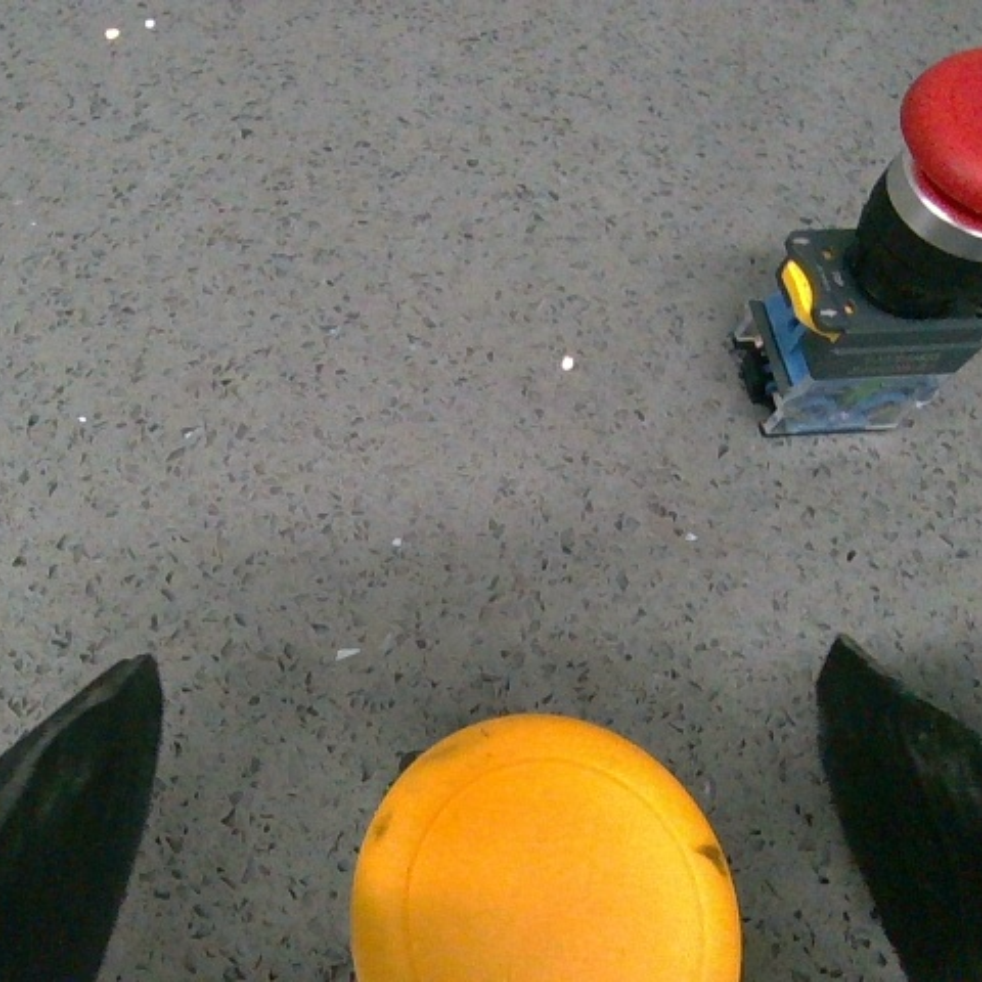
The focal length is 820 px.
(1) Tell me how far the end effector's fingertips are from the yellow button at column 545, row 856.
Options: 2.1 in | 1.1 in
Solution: 1.1 in
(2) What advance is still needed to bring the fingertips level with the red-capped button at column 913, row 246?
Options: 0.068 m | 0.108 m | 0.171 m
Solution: 0.068 m
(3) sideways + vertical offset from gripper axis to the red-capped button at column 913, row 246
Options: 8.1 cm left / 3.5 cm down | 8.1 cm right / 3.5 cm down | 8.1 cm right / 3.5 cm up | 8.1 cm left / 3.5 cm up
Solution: 8.1 cm right / 3.5 cm up
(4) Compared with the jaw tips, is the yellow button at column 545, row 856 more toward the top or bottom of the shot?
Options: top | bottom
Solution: bottom
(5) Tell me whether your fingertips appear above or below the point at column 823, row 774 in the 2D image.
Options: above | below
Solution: above
